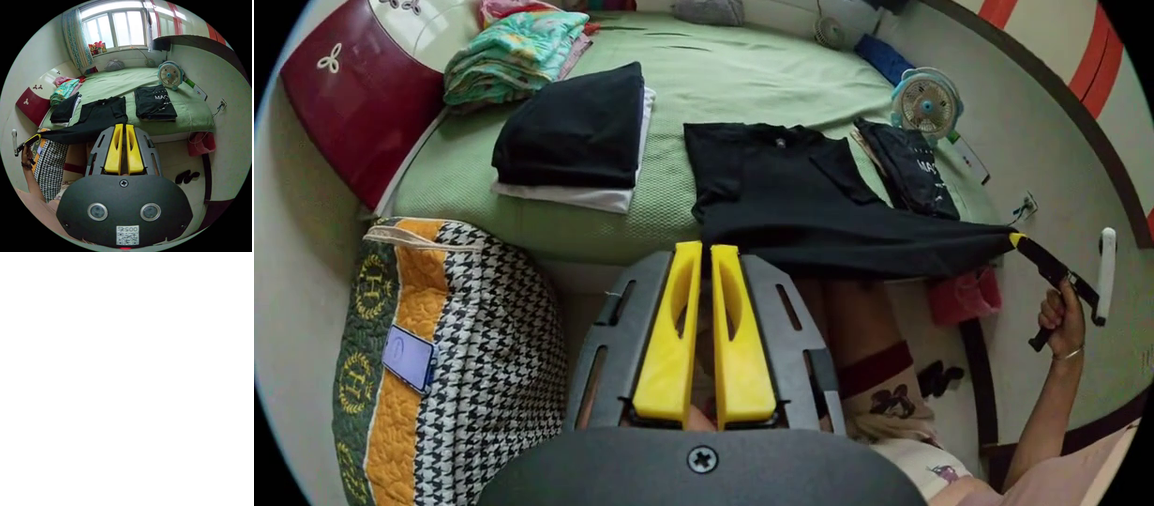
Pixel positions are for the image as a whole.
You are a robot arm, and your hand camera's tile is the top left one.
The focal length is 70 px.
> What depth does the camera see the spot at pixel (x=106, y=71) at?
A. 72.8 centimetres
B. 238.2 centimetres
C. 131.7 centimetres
C.
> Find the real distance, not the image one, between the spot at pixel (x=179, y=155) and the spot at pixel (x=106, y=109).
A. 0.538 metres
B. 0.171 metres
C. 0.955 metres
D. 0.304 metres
C.
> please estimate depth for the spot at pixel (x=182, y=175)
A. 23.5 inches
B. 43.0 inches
A.
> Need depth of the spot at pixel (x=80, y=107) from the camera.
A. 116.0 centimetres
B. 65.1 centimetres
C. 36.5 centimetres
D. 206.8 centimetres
B.
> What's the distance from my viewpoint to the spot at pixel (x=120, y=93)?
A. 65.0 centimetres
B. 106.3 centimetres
A.
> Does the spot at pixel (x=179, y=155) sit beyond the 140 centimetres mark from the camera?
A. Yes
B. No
B.
